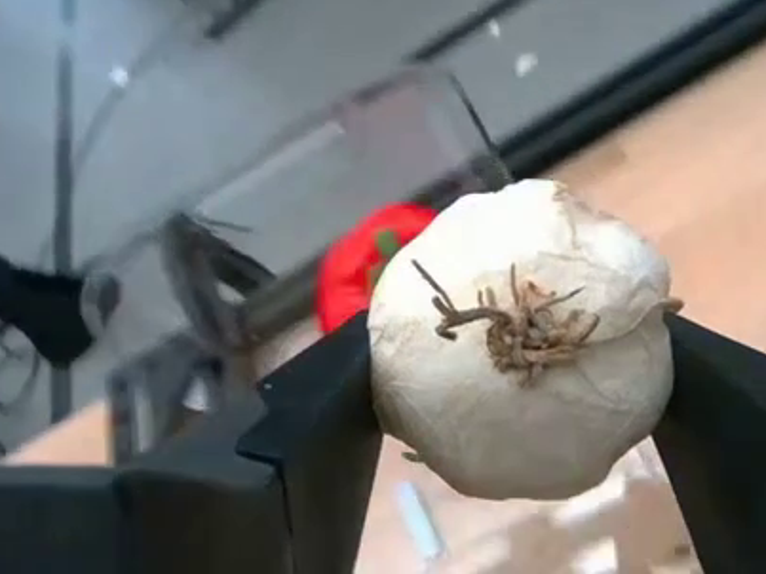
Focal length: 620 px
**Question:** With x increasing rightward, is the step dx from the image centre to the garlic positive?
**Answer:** yes

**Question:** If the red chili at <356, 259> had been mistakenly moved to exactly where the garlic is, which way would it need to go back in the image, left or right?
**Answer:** left

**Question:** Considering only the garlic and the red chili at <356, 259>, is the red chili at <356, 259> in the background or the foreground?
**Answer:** the background

